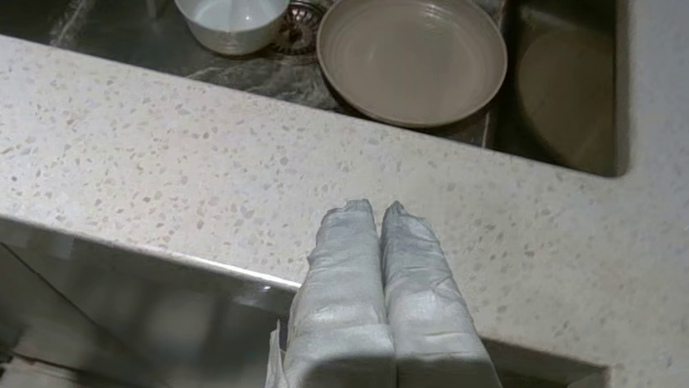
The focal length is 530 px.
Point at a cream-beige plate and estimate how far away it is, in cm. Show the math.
Location: (410, 42)
Opposite edges: (318, 54), (506, 54)
Size in the image = 506 - 318 = 188 px
Physical size ≈ 19.6 cm
Distance = focal length · physical size / size in the image = 530 · 19.6 / 188 = 55.3 cm
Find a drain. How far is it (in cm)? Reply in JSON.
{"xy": [309, 6], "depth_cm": 59.8}
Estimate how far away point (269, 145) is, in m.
0.26
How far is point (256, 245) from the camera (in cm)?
24.2
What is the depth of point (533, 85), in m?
0.48
